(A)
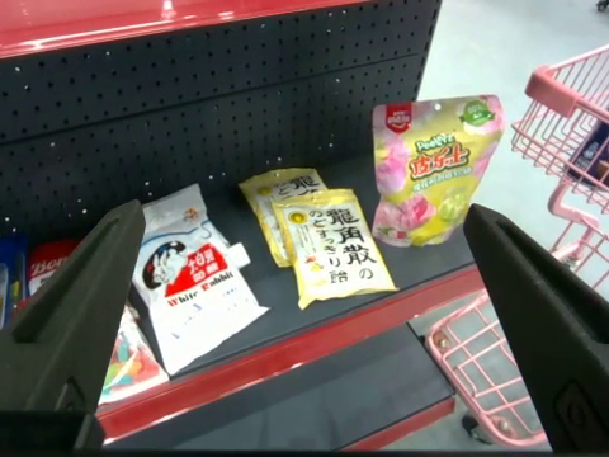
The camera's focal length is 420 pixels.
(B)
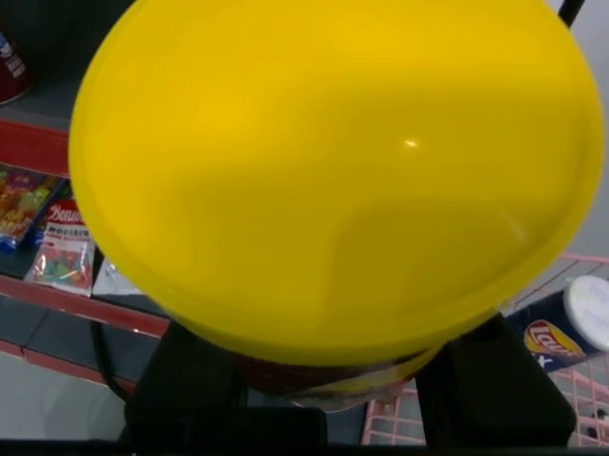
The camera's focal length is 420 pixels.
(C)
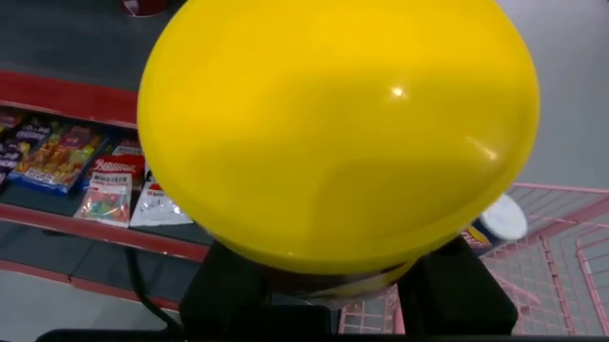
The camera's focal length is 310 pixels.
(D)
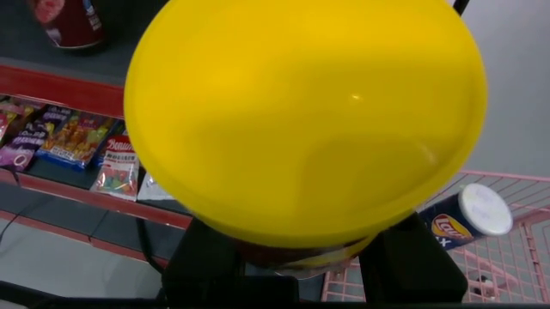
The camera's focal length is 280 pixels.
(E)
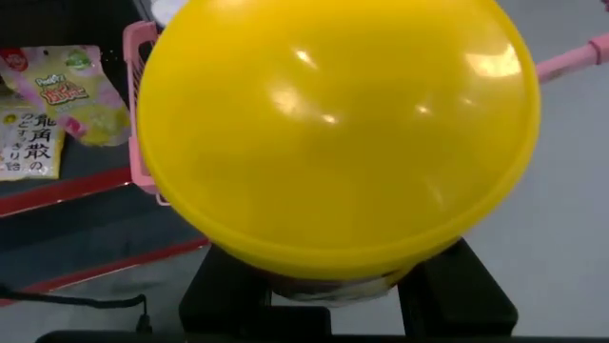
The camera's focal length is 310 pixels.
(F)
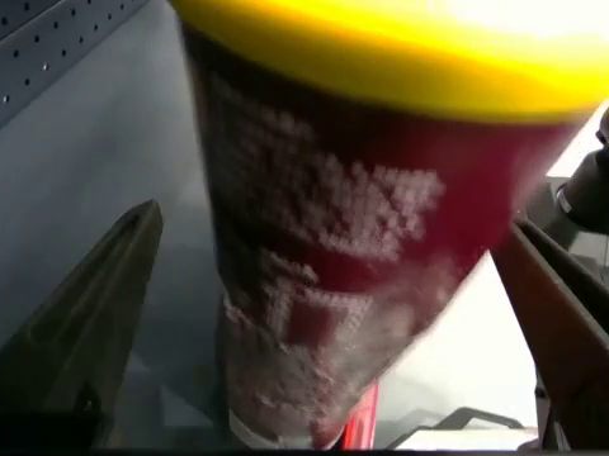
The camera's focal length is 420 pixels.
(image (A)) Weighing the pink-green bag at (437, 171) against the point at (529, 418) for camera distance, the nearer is the pink-green bag at (437, 171).
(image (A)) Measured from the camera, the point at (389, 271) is 57.8 cm away.
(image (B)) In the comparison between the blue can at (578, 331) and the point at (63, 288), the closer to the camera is the blue can at (578, 331).
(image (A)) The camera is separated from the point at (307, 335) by 51.2 cm.
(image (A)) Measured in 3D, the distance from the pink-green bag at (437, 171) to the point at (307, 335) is 27.0 cm.
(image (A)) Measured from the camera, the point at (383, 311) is 55.1 cm away.
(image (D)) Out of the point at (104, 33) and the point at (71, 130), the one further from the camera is the point at (71, 130).
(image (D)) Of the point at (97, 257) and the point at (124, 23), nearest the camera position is the point at (124, 23).
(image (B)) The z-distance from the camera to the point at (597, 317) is 36.7 cm.
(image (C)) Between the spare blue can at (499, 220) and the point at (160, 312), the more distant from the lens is the point at (160, 312).
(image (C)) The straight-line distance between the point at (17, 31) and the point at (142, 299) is 84.2 cm.
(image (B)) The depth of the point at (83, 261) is 70.4 cm.
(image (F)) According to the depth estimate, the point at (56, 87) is 35.7 cm from the camera.
